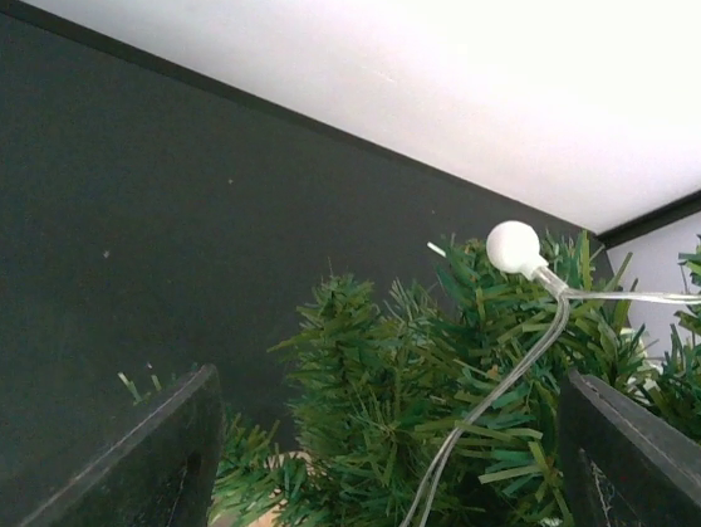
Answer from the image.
Q1. Hey, how wide's the bulb?
A1. Approximately 0.6 inches.

Q2. depth from camera for the bulb
A2. I'd say 5.6 inches.

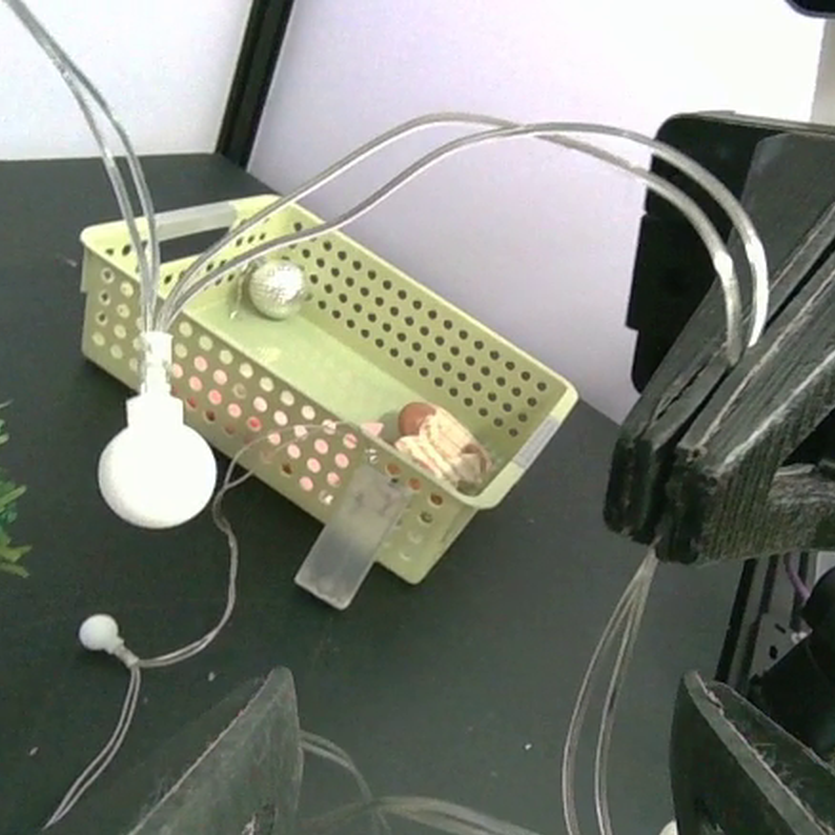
Q3. Hey, how wide's the silver ball near (275, 285)?
A3. Approximately 1.8 inches.

Q4. depth from camera for the silver ball near (275, 285)
A4. I'd say 23.3 inches.

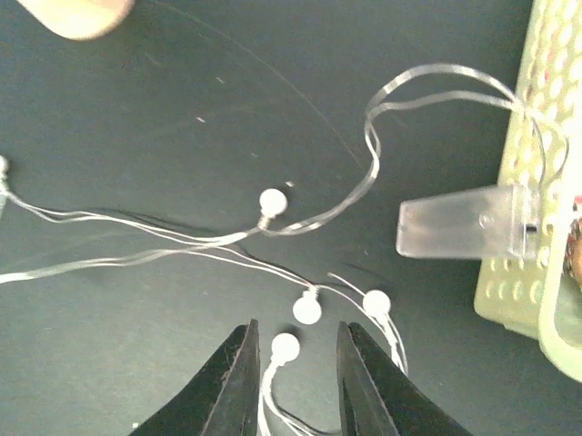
Q5. Hey, how wide's the white bulb near (274, 200)?
A5. Approximately 0.7 inches.

Q6. depth from camera for the white bulb near (274, 200)
A6. I'd say 9.1 inches.

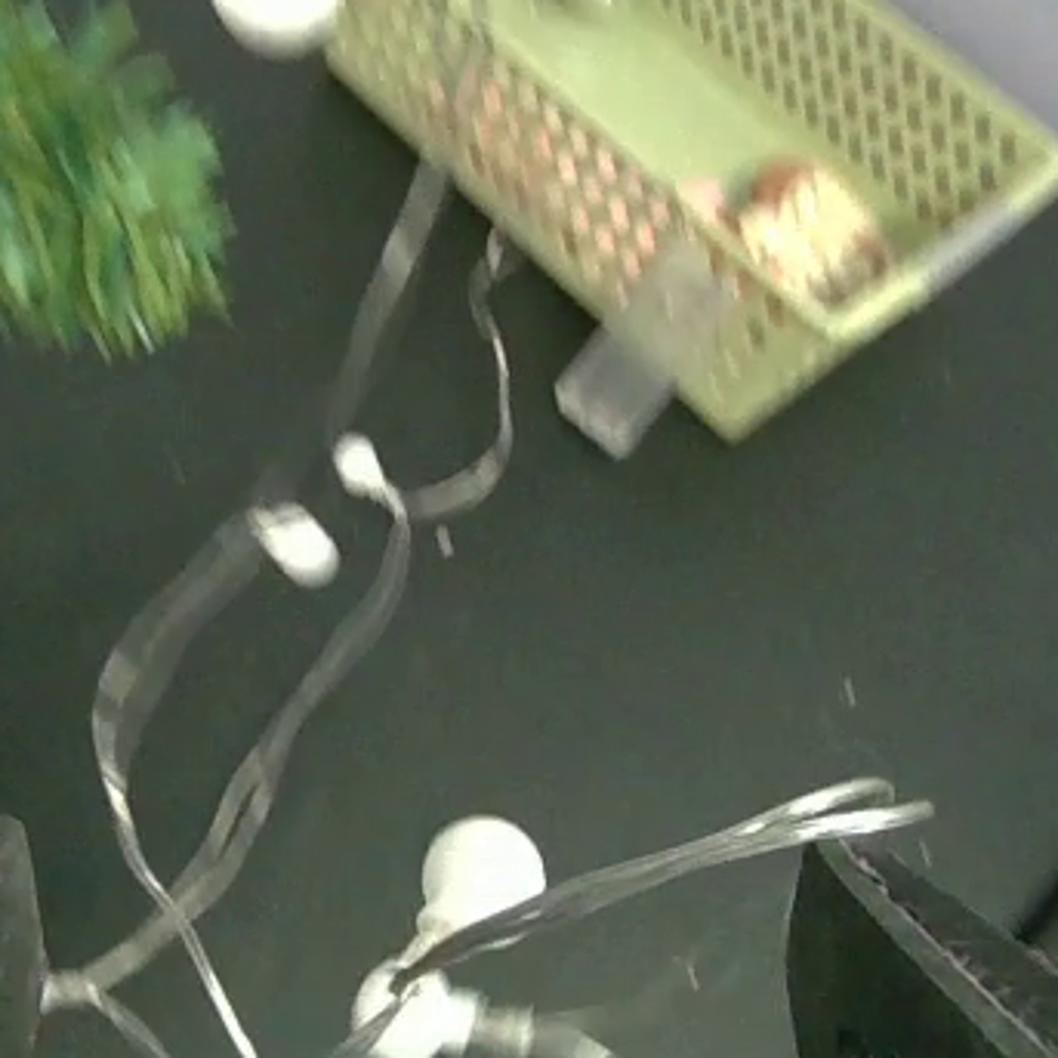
Q7. depth from camera for the white bulb near (479, 868)
A7. I'd say 14.8 inches.

